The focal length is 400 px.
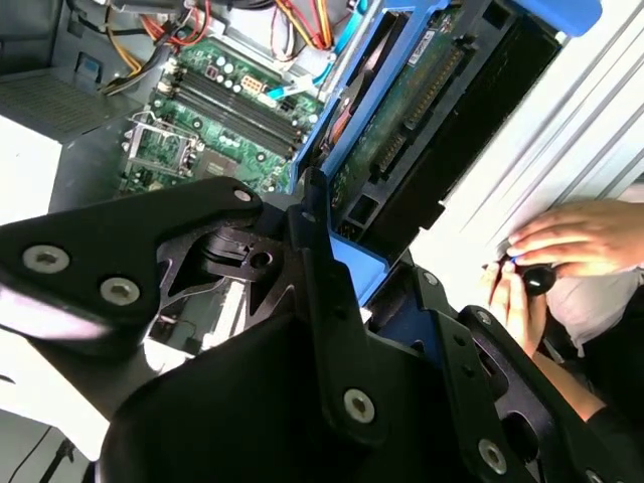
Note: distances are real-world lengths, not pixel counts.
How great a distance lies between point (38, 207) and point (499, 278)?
1.631 feet

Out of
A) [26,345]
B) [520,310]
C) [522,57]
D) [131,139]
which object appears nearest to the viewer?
[26,345]

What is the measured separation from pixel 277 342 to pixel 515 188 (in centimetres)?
47.0

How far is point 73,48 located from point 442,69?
0.433m

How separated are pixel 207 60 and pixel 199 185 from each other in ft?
1.131

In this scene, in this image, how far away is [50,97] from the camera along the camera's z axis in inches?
13.53

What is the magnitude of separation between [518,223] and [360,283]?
16.99 inches

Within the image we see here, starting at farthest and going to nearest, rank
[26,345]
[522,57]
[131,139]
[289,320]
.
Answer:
[131,139] → [522,57] → [289,320] → [26,345]

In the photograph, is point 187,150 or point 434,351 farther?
point 187,150

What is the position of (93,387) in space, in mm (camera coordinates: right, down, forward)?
(-37, 24, 63)

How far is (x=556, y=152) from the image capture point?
1.479ft

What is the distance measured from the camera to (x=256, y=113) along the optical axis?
16.34 inches

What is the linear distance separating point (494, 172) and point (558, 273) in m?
0.149

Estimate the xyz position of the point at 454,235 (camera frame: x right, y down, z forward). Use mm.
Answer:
(170, -5, 506)

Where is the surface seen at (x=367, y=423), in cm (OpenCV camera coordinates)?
(0.8, 3.0, 6.4)

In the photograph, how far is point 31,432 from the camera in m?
1.382

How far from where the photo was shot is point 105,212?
8.1 cm

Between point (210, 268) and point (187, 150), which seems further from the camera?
point (187, 150)

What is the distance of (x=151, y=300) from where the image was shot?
0.226 ft

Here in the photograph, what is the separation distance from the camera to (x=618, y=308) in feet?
2.723

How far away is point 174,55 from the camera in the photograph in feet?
1.286

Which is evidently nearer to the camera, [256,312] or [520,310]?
[256,312]

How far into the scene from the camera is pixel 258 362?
2.86 inches
